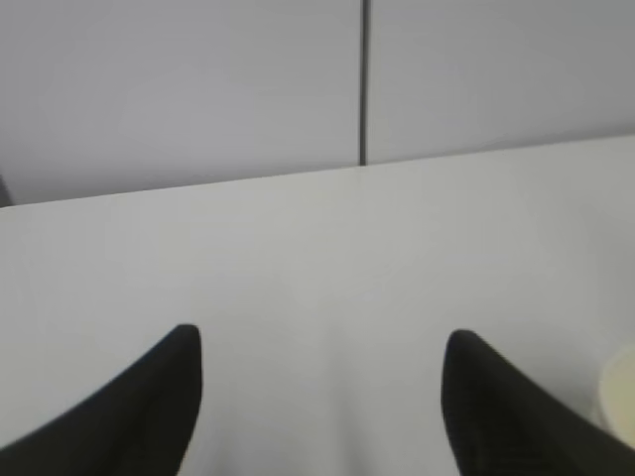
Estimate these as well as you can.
1. Along the viewing direction, how far away is point x=549, y=139 (metres)?
0.548
2. which is nearer, point x=449, y=253 or point x=62, y=225
point x=449, y=253
3. Depth-wise, which is further back, point x=87, y=274 or point x=62, y=387?
point x=87, y=274
4. Where along the depth axis is point x=605, y=348, counting from the camera (metres)?
0.321
5. Quick check: how far is point x=605, y=348 from point x=62, y=387 (metres)?
0.360
6. What distance is point x=461, y=47 from the camera at (metres)?
0.472
